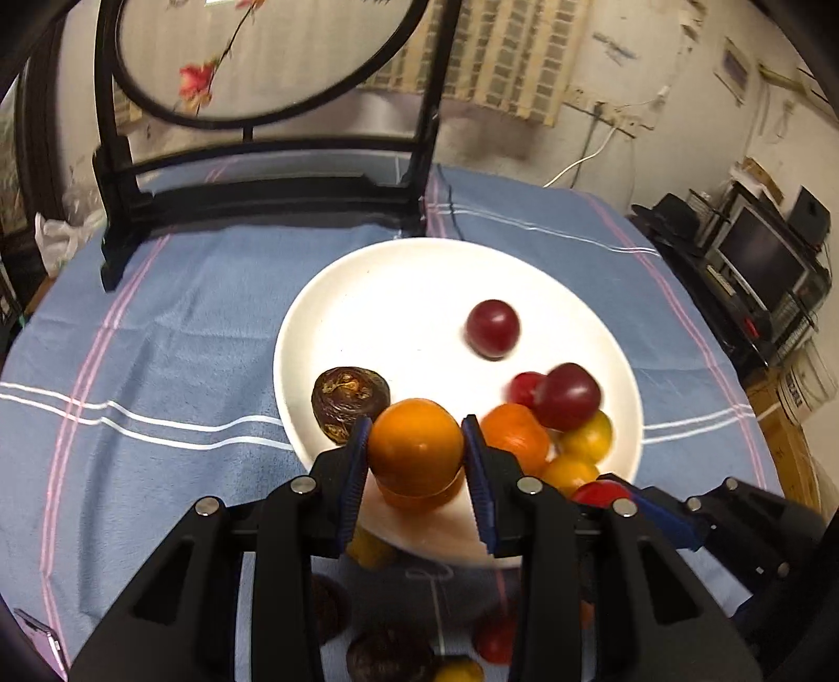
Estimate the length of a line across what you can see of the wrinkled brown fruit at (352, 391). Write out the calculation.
Real size ≈ 4.3 cm
Opposite edges: (317, 422), (376, 372)
Size in pixels = √((376 - 317)² + (422 - 372)²) = 77 px
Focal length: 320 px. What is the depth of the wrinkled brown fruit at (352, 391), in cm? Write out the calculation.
Depth = focal length × real size / size in pixels = 320 × 4.3 / 77 = 17.9 cm
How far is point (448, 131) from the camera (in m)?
0.828
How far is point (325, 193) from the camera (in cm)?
28.7
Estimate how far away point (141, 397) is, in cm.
16.4
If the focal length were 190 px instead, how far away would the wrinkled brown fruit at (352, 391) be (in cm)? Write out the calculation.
Depth = focal length × real size / size in pixels = 190 × 4.3 / 77 = 10.6 cm
